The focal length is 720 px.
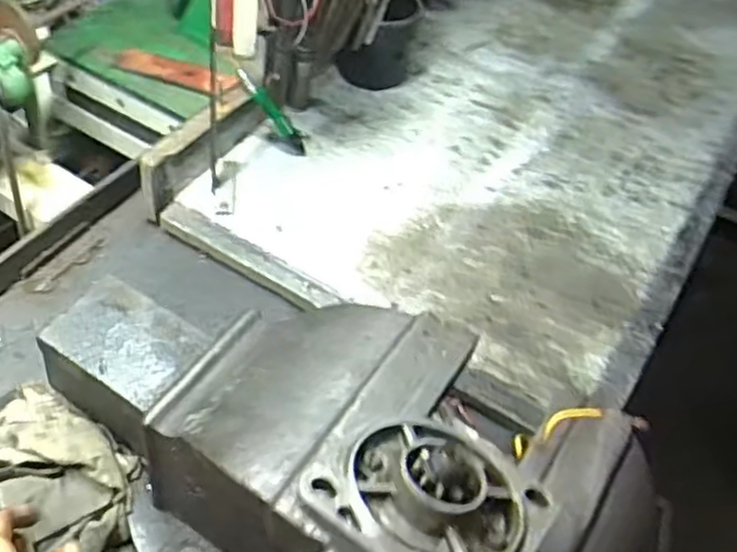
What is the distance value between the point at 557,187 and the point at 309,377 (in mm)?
671

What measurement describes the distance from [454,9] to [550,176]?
0.473 meters

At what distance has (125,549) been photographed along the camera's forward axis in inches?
25.65

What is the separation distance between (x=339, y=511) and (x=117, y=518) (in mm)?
361

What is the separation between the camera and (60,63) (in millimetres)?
1334

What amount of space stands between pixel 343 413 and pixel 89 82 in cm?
107.4

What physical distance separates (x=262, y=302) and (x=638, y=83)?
76.1cm

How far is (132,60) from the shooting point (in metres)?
1.317

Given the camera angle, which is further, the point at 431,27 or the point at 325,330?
the point at 431,27

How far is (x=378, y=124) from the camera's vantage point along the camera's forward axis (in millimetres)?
1130

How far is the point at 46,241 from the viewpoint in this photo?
0.874 m

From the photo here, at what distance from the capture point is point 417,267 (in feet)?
3.085

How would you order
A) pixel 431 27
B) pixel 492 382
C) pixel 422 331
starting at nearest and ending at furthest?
pixel 422 331 → pixel 492 382 → pixel 431 27

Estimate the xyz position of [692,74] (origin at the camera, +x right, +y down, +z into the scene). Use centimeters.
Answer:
(52.0, -33.2, 133.6)

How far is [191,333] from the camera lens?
0.659 m

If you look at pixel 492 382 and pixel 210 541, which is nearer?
pixel 210 541

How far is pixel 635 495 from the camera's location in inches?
19.87

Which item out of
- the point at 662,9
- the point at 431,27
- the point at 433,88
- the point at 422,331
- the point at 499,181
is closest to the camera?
the point at 422,331

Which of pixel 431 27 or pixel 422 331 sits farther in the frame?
pixel 431 27

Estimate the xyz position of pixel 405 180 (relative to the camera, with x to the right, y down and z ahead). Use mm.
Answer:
(46, -134, 1055)

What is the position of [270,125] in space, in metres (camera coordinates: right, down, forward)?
(-0.148, -0.222, 1.070)

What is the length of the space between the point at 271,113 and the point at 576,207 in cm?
43.8

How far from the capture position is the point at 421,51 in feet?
4.252
